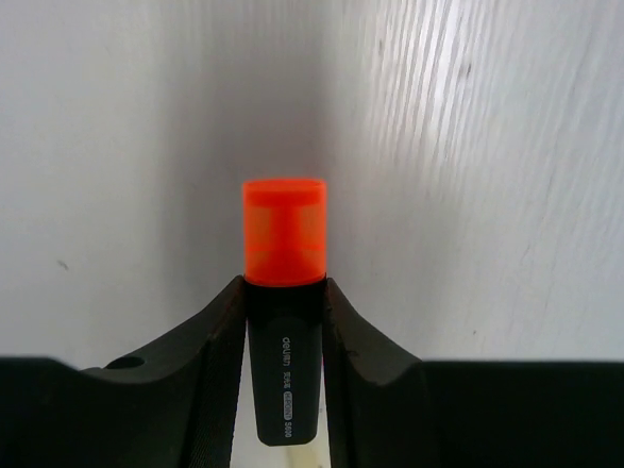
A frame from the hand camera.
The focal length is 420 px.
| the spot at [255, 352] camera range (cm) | 14.7 |
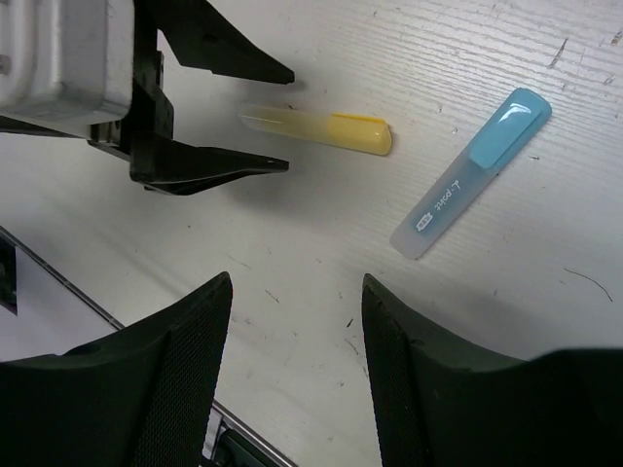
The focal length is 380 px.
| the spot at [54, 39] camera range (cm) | 10.6 |
